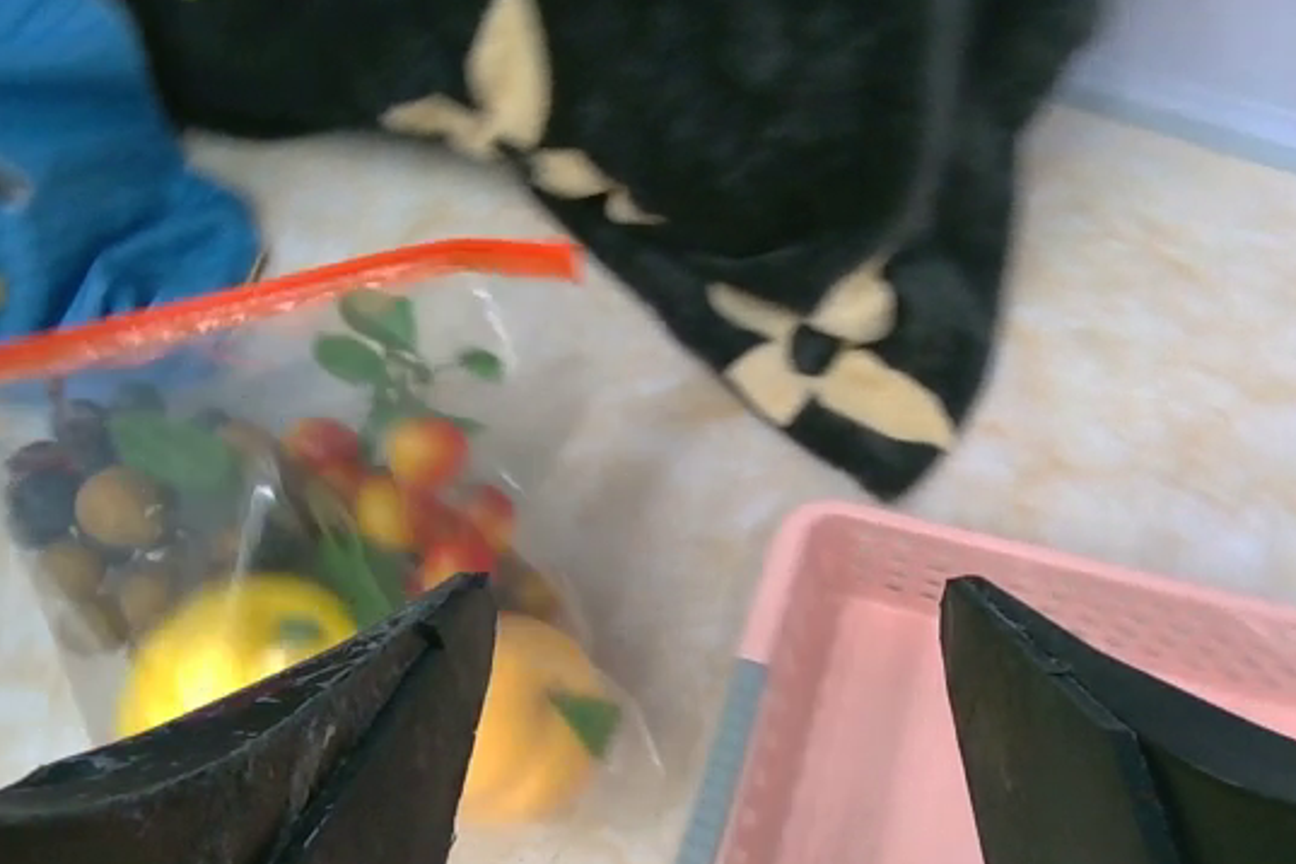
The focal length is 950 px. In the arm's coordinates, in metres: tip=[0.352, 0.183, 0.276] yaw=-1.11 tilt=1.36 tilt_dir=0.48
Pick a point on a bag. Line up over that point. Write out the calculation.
Bag: at (150, 481)
Where the gripper would land: (769, 804)
Offset right in the image ≈ -0.202 m
Offset up in the image ≈ 0.089 m
Image right, in the arm's axes = (cos(yaw), sin(yaw)) = (cos(-1.11), sin(-1.11)) = (0.445, -0.896)
Image up, in the arm's axes = (-sin(yaw), cos(yaw)) = (0.896, 0.445)
Move = offset right × image right + offset up × image up = -0.202 × (0.445, -0.896) + 0.089 × (0.896, 0.445) = (-0.010, 0.221) m
Goal = tip + move = (0.352, 0.183) + (-0.010, 0.221) = (0.342, 0.404) m
Length of the move = √((-0.010)² + 0.221²) = 0.221 m
Already lined up (within 0.02 m)? 0.221 ≥ 0.02, so no
